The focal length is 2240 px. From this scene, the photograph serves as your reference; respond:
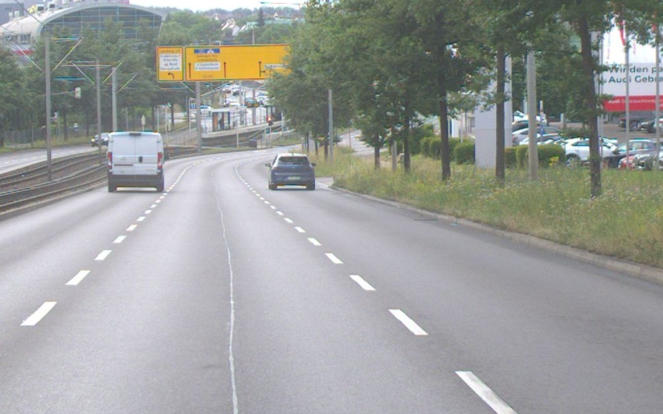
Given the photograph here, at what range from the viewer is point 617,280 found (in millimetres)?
25597

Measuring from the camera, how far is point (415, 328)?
1937cm

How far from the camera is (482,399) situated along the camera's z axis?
13678mm

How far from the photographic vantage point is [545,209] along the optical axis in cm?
4038

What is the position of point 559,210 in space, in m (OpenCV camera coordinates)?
(3.91, 0.05, 38.56)

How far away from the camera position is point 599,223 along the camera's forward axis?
33.7 meters

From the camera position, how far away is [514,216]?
42.1 metres

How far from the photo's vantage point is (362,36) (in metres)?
75.2

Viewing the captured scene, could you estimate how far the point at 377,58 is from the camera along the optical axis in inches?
2955

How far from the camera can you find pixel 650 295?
75.9 feet
